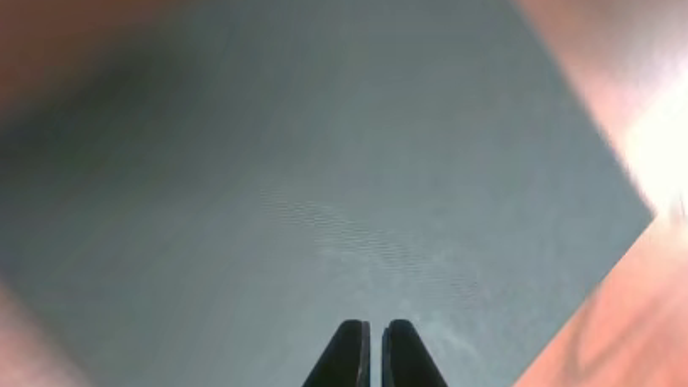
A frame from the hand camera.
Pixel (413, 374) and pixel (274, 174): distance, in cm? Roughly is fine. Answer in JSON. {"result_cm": 12}
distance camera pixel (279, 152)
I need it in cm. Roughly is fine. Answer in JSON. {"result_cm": 19}
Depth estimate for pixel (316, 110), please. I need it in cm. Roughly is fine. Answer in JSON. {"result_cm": 19}
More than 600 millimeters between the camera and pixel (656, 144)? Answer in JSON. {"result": false}
